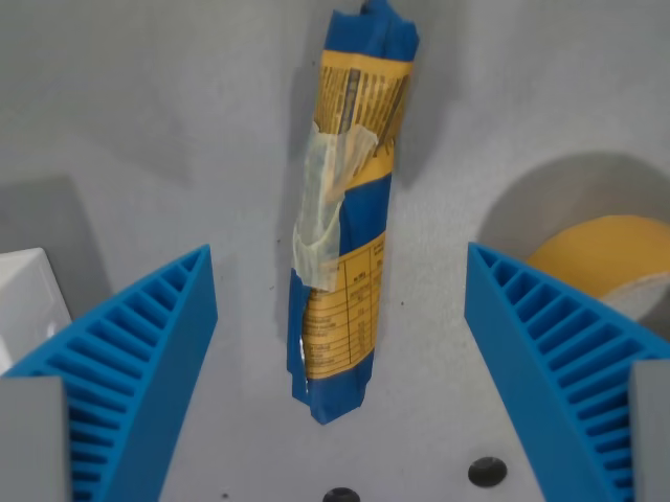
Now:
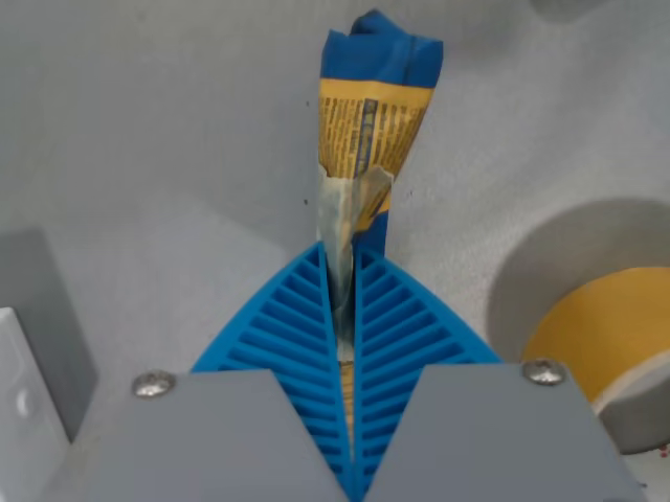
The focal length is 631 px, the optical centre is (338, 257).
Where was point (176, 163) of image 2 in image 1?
[192, 117]
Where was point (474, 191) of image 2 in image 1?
[463, 147]
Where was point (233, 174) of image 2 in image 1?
[244, 128]
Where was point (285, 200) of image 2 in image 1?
[290, 153]
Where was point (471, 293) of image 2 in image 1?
[459, 242]
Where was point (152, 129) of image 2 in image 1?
[170, 85]
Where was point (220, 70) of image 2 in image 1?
[233, 31]
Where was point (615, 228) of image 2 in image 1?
[590, 183]
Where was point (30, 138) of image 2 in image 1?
[61, 92]
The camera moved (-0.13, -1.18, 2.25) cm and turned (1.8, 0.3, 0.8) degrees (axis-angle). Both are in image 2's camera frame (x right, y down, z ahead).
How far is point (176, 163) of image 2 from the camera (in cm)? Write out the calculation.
Same point in image 1: (192, 117)
Lens distortion: small
Corrected for the turn = (192, 117) rotated by (-1.8, -0.3, -0.8) degrees = (188, 140)
Disparity in y = 140 − 163 = -23 px
Pixels from centre = 140 − 257 = -117 px
Depth = (focal length × move down − pixels from centre × move ahead) ÷ disparity = (631 × (-1.18) − (-117) × 2.25) ÷ (-23) = (-744.58 − (-263.25)) ÷ (-23) = -481.33 ÷ (-23) = 20.9 cm
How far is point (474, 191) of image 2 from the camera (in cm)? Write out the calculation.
Same point in image 1: (463, 147)
Lens distortion: small
Corrected for the turn = (463, 147) rotated by (-1.8, -0.3, -0.8) degrees = (458, 166)
Disparity in y = 166 − 191 = -25 px
Pixels from centre = 166 − 257 = -91 px
Depth = (focal length × move down − pixels from centre × move ahead) ÷ disparity = (631 × (-1.18) − (-91) × 2.25) ÷ (-25) = (-744.58 − (-204.75)) ÷ (-25) = -539.83 ÷ (-25) = 21.6 cm
